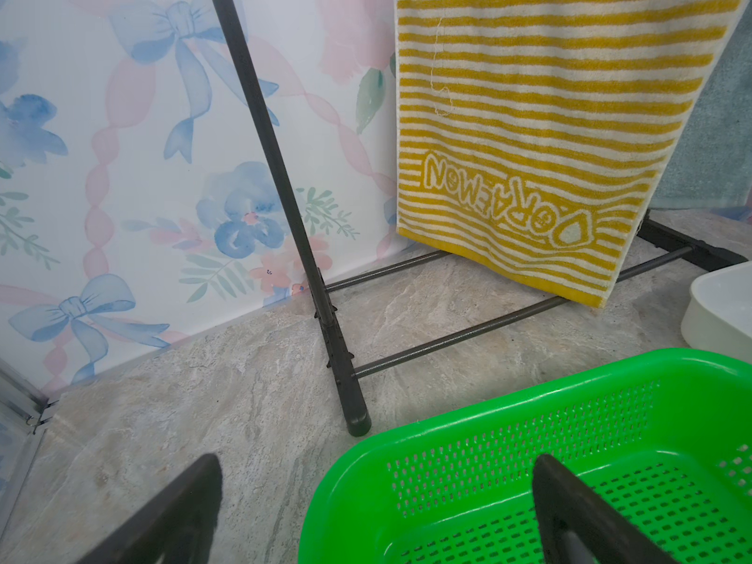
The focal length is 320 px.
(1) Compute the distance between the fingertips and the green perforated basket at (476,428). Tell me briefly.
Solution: About 7.0 in.
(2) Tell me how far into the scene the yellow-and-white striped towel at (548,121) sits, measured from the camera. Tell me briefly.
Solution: Roughly 13.7 in.
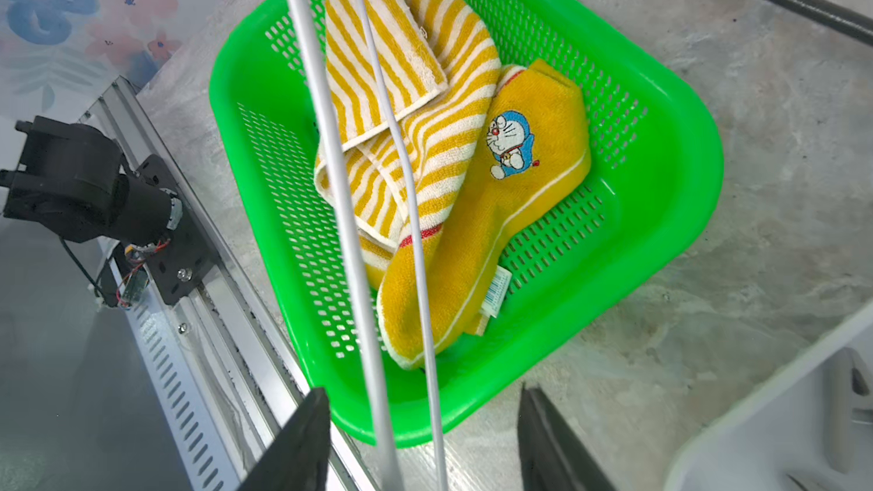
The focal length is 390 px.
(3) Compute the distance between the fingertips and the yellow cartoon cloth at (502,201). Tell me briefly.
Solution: About 8.4 in.
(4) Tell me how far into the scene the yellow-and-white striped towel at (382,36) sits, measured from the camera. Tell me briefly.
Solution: Roughly 11.6 in.
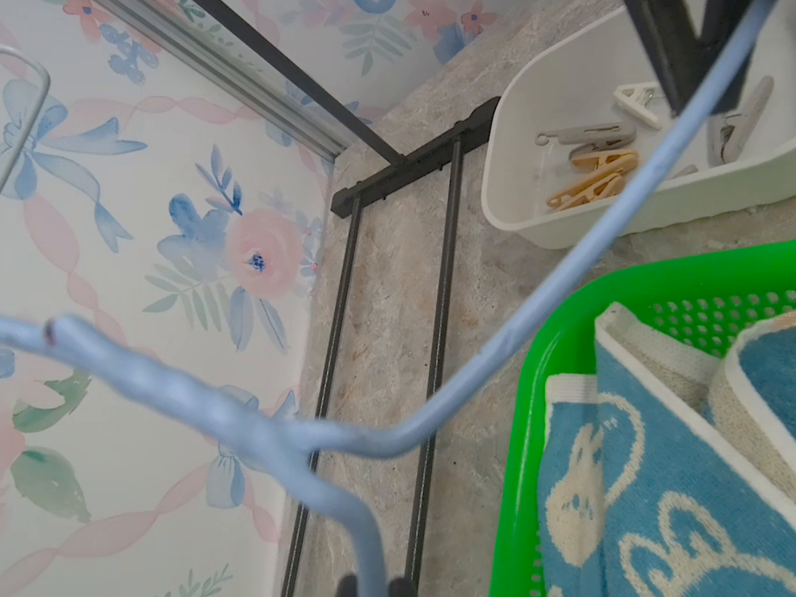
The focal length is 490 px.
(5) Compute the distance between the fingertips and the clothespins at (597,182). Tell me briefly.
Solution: About 15.4 in.
